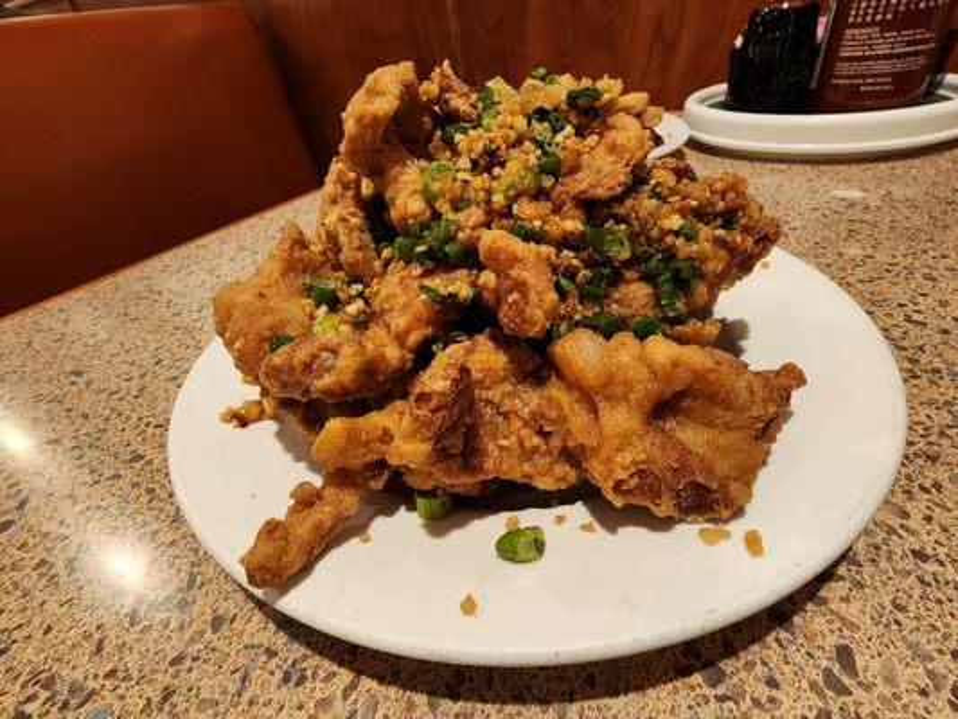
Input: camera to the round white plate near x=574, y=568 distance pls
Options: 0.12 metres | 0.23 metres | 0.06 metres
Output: 0.23 metres
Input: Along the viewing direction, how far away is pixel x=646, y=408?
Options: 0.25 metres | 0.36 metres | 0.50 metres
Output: 0.25 metres
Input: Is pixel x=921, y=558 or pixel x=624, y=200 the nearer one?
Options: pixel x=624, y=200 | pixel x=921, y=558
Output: pixel x=921, y=558
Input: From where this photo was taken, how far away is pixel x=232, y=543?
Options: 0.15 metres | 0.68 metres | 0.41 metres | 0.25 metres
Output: 0.25 metres
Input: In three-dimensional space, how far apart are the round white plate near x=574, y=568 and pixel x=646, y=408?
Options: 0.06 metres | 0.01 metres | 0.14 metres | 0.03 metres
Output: 0.06 metres
